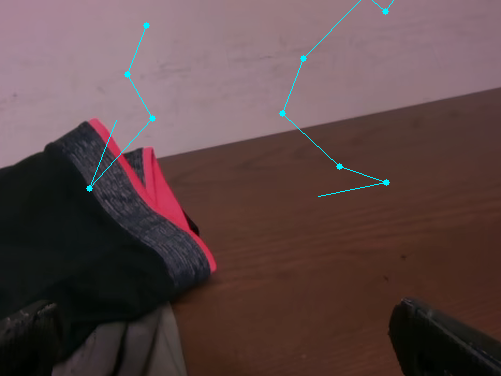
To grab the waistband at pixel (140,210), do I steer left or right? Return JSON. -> {"result": "left"}
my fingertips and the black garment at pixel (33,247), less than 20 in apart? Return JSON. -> {"result": true}
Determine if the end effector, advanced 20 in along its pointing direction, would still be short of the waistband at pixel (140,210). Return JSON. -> {"result": false}
